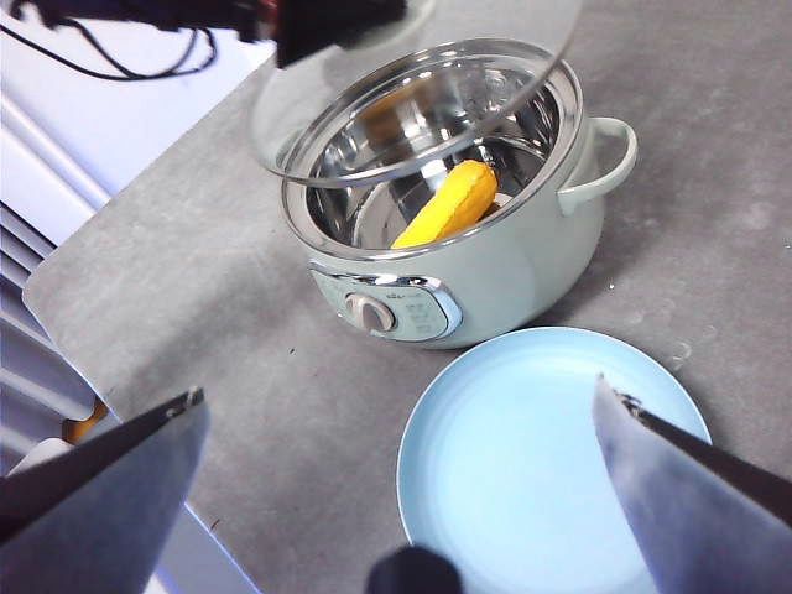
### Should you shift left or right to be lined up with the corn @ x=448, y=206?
right

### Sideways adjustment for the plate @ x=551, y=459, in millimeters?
97mm right

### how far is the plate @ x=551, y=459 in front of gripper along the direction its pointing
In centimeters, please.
approx. 20.5cm

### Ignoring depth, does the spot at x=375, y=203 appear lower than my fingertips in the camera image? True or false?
false

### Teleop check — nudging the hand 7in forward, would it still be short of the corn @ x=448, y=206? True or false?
true

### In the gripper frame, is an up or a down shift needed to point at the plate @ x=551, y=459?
down

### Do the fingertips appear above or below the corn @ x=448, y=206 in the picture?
below

